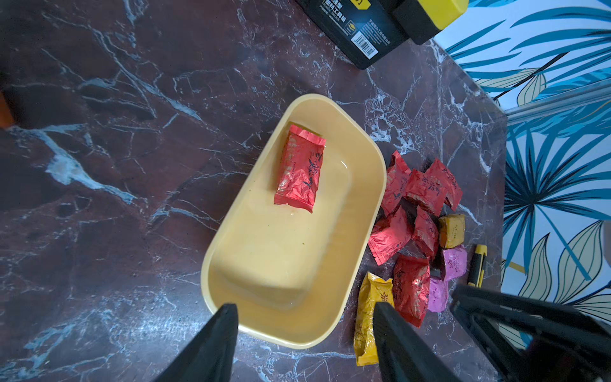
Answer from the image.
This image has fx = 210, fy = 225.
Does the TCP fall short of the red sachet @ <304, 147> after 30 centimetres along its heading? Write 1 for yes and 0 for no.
0

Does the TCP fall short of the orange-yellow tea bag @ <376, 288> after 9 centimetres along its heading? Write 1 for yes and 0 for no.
1

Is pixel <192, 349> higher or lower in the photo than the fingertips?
Lower.

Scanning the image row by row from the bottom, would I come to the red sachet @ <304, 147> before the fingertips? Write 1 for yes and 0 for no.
0.

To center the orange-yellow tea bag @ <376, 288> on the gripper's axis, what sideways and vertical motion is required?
Right: 0.111 metres, then down: 0.186 metres.

